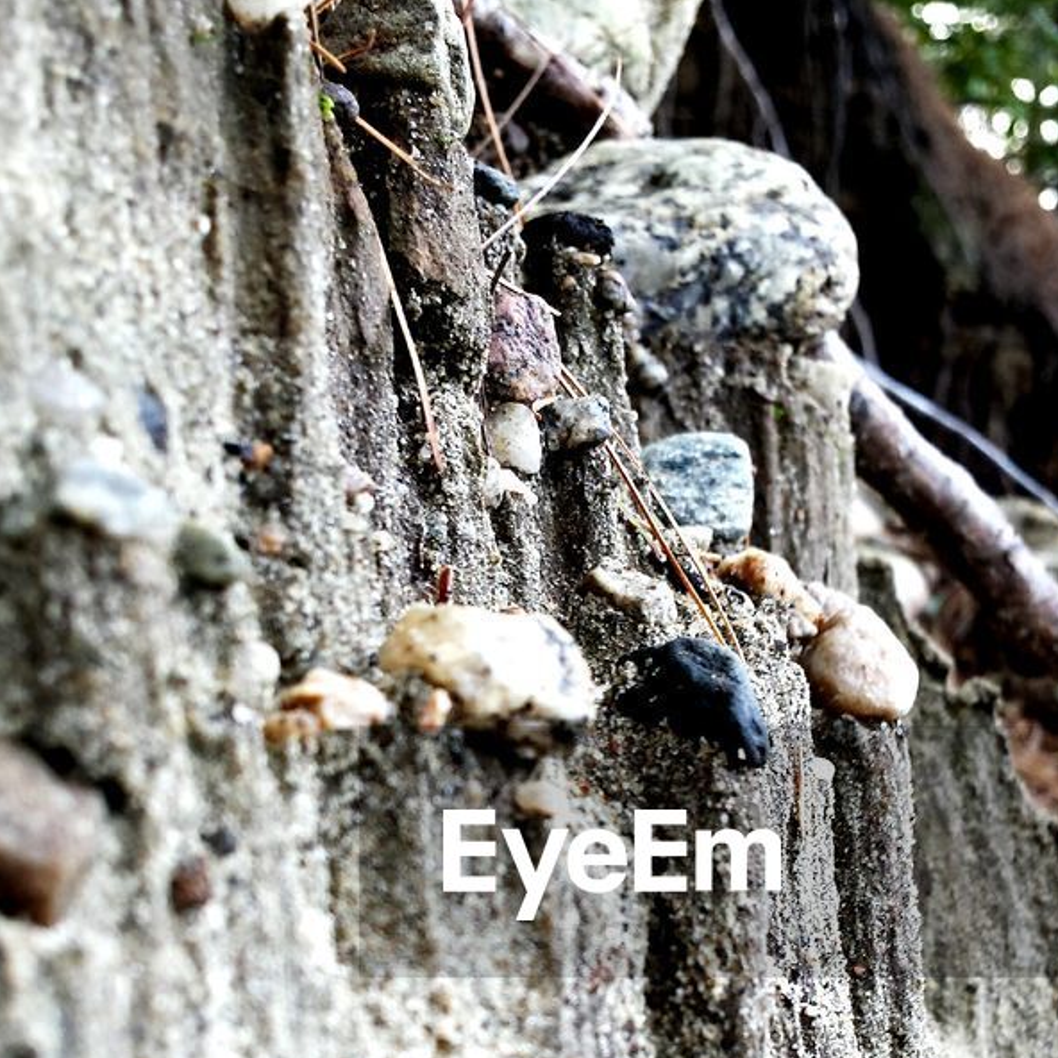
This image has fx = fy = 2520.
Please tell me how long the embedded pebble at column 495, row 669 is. About 0.039 meters.
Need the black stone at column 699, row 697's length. About 0.030 meters.
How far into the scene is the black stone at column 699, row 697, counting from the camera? About 0.491 meters.
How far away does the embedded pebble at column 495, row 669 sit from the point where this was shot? About 0.449 meters.
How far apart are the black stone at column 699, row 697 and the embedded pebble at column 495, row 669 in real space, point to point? About 0.057 meters.
